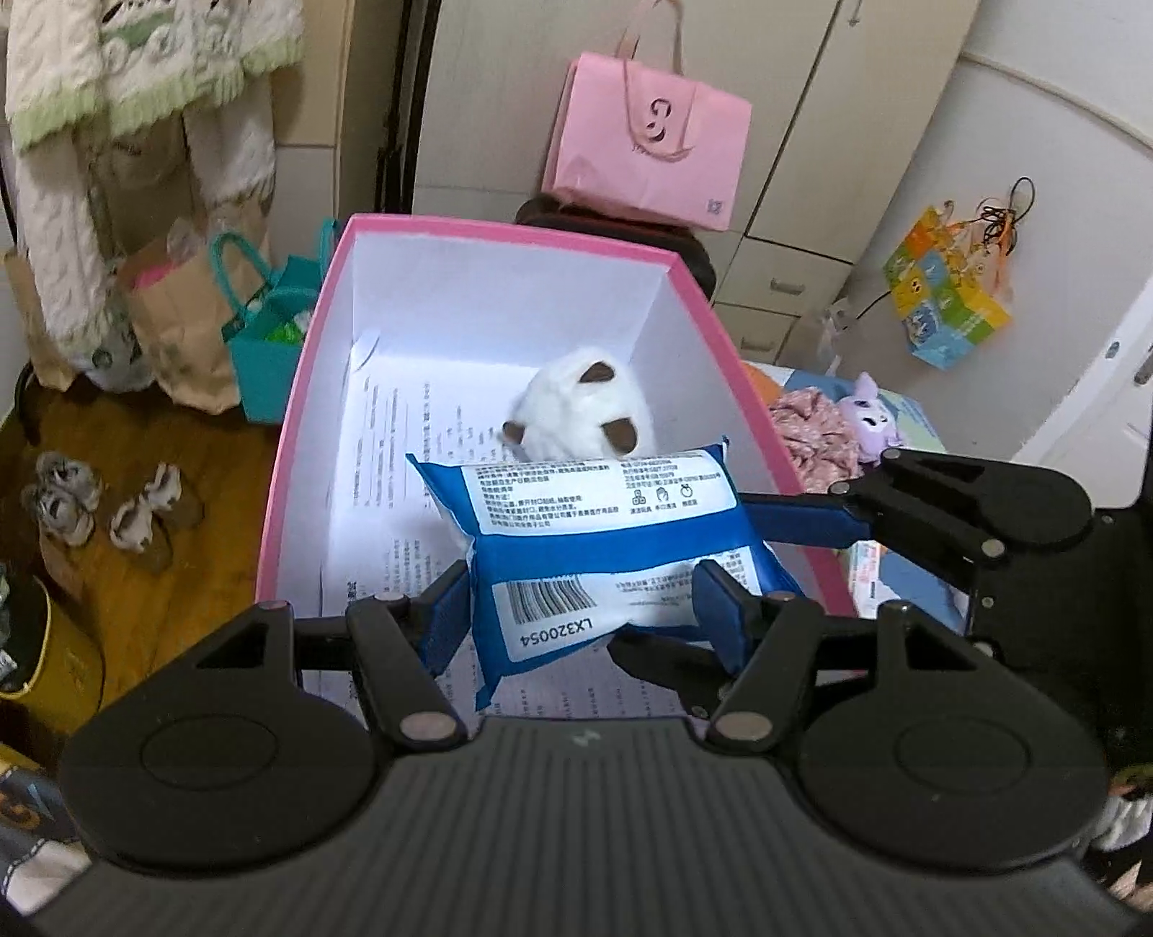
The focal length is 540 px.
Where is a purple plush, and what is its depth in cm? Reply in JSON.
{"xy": [874, 427], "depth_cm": 39.8}
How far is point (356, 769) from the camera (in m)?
0.048
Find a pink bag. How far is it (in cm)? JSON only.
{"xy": [646, 144], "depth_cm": 78.7}
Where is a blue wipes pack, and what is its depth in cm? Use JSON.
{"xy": [578, 551], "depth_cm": 15.4}
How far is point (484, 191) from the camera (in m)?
0.925
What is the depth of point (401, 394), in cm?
33.5
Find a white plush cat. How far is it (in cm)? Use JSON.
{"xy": [582, 408], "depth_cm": 28.2}
